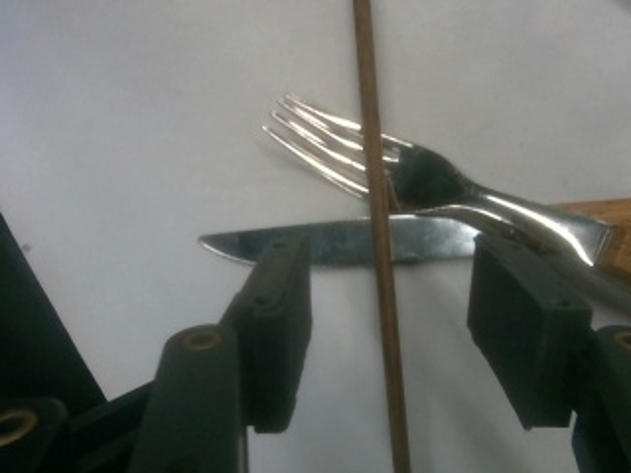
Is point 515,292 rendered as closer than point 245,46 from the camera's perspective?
Yes

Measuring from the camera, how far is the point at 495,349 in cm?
8.3

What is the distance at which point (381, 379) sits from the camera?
4.96 inches

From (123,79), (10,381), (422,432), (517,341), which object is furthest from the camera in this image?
(123,79)

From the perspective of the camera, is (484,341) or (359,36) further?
(359,36)

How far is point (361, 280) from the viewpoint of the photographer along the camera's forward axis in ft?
0.44

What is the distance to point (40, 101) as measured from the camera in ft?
0.57

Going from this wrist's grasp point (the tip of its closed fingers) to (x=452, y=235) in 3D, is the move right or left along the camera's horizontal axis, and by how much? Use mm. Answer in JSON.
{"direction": "right", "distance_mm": 23}

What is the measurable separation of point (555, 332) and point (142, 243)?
12.9 cm

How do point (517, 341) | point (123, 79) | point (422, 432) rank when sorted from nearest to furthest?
point (517, 341), point (422, 432), point (123, 79)

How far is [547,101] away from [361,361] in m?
0.10

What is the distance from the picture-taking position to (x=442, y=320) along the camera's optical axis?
12.7 centimetres

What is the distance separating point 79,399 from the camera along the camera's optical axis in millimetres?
141

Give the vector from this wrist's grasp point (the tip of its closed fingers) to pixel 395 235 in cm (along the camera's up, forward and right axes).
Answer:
(0.7, 2.1, 0.6)

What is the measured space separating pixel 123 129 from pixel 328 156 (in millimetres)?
78

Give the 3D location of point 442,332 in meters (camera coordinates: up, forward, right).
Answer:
(-0.029, 0.126, 0.038)

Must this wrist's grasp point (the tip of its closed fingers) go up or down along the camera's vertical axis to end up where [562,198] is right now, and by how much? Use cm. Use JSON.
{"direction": "up", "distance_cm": 1.9}

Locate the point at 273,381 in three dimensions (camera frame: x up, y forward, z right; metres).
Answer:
(-0.025, 0.075, -0.007)

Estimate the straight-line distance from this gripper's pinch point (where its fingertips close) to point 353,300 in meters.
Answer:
0.03

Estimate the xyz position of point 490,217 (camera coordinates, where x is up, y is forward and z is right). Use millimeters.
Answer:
(6, 123, 52)

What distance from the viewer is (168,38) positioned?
17.1cm

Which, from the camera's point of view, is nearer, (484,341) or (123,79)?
(484,341)

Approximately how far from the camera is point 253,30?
16.4cm

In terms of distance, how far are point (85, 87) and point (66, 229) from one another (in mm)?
57

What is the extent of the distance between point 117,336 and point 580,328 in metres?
0.13

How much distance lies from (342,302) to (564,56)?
113 millimetres

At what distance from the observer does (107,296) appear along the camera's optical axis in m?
0.15
